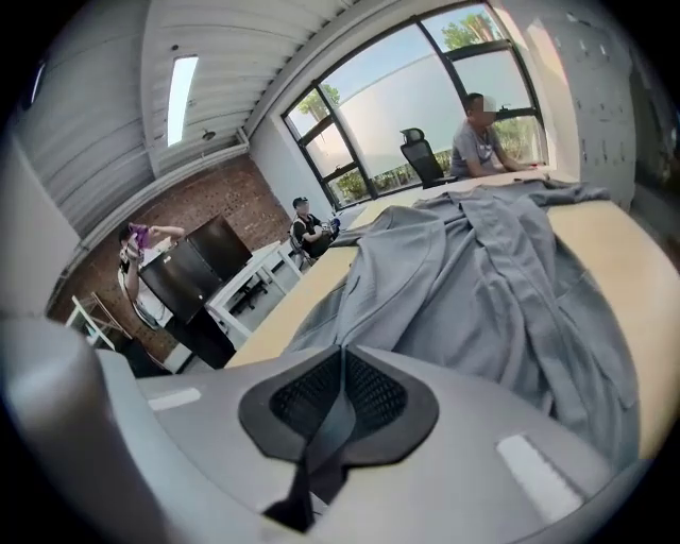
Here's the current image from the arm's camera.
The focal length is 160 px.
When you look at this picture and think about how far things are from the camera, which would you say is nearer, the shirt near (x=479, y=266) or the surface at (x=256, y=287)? the shirt near (x=479, y=266)
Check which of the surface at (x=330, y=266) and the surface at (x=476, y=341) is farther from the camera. the surface at (x=330, y=266)
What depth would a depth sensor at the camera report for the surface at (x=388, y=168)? 2.1 meters
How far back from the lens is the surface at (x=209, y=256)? 1.0 meters
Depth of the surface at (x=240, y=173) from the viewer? 2.6 meters
